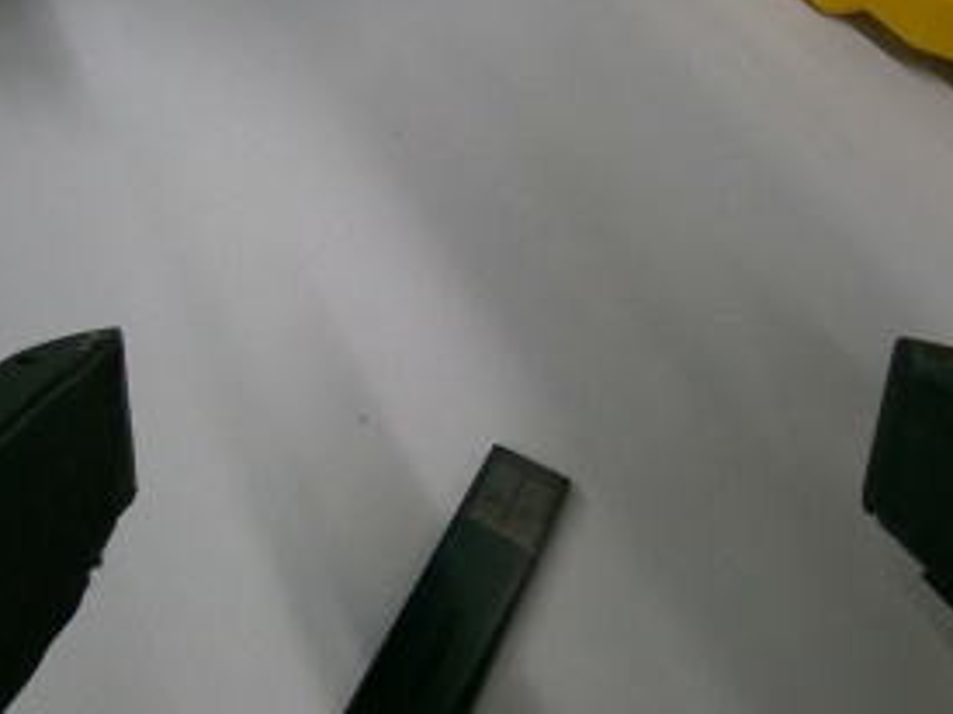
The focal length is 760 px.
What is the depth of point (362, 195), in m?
0.180
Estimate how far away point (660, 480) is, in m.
0.142
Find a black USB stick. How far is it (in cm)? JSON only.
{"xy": [441, 646], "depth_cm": 12.3}
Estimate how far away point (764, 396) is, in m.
0.147
